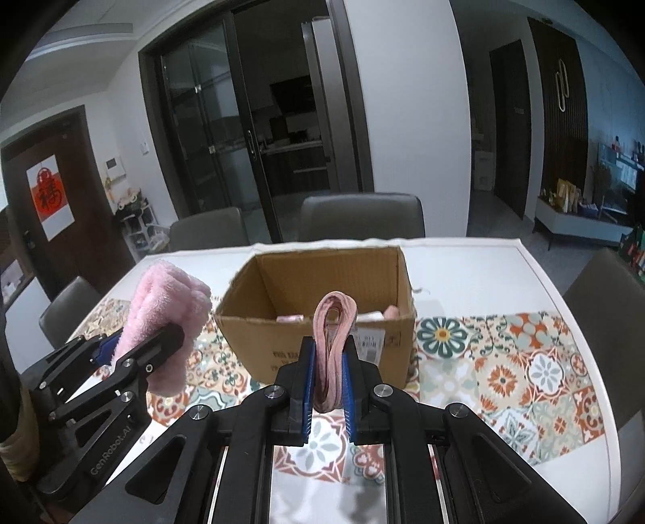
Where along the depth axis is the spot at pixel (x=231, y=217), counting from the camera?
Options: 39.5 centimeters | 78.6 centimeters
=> 78.6 centimeters
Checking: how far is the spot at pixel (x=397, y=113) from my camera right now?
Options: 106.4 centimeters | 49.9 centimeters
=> 106.4 centimeters
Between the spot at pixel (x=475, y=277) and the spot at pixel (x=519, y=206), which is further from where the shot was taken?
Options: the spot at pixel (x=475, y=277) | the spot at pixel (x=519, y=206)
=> the spot at pixel (x=519, y=206)
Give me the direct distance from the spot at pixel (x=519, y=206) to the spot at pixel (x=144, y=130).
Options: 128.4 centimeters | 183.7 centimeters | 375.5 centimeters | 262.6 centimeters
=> 375.5 centimeters
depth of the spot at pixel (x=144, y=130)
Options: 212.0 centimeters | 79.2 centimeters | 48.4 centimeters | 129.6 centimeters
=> 129.6 centimeters
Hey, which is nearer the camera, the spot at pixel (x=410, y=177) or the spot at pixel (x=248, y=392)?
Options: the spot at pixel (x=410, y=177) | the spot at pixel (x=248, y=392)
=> the spot at pixel (x=248, y=392)
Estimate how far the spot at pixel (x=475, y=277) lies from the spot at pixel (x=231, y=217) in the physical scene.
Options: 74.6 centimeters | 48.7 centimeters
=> 74.6 centimeters
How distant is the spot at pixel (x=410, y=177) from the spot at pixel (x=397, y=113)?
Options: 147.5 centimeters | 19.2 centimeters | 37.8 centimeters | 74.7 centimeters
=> 37.8 centimeters
